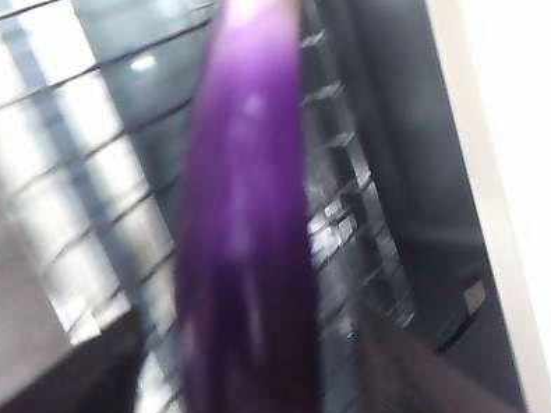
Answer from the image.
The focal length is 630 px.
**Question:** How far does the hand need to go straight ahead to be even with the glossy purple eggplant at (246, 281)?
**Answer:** 5.5 cm

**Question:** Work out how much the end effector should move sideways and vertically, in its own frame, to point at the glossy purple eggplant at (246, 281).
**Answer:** 0.1 cm to the left and 2.3 cm down

